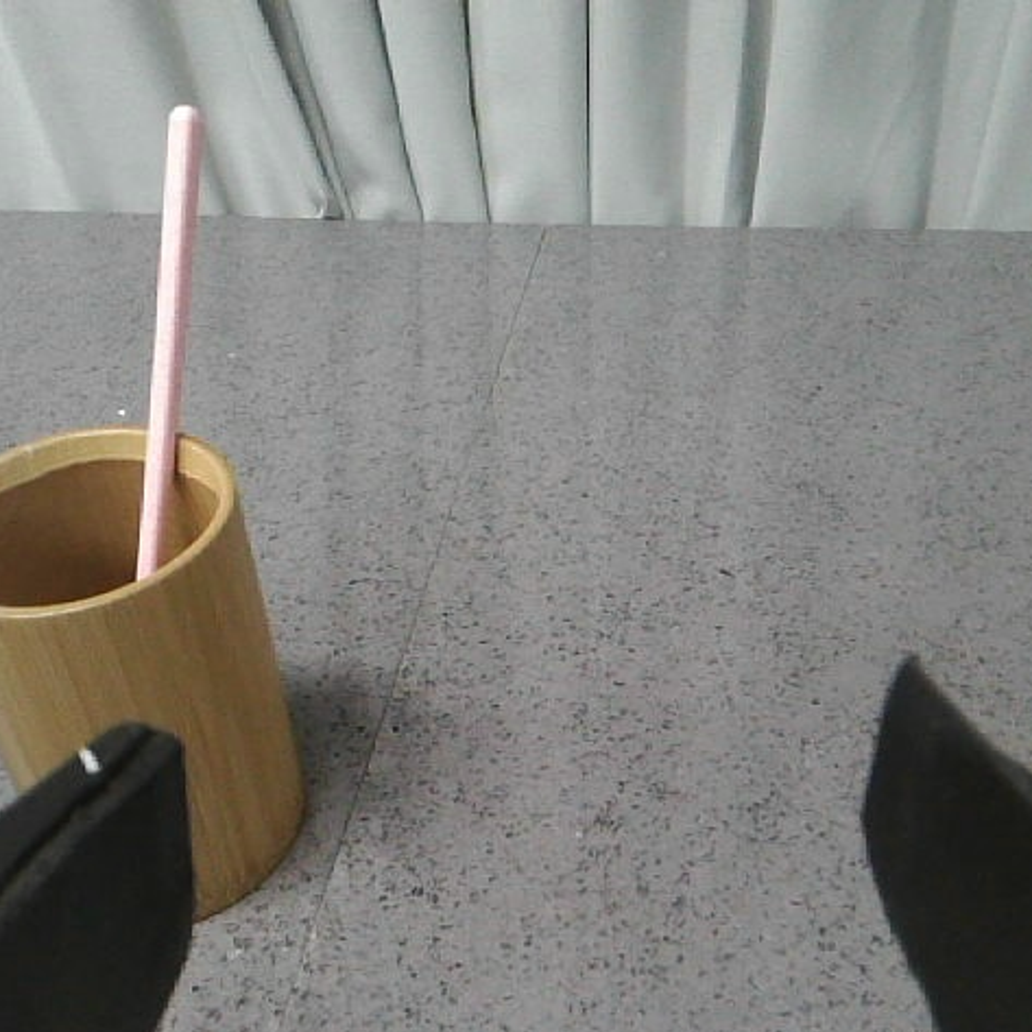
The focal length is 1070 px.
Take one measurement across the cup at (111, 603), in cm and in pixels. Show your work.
True size ≈ 14.9 cm
Opposite edges: (35, 444), (250, 889)
Apparent size = √((250 - 35)² + (889 - 444)²) = 494 px
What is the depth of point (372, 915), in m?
0.328
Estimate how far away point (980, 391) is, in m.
0.549
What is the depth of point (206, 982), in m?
0.314
